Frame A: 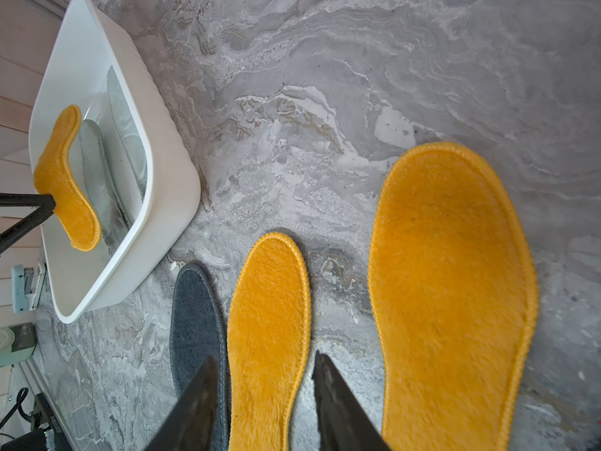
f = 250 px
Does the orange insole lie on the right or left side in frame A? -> right
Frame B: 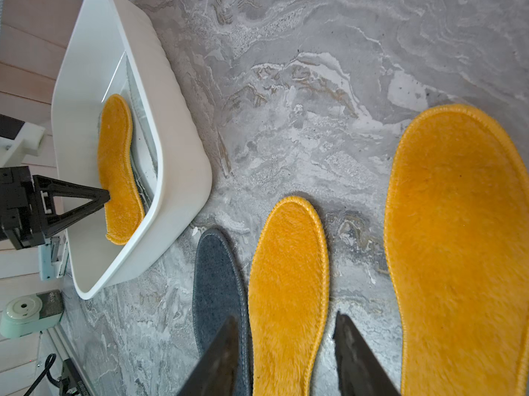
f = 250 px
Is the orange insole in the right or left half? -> right
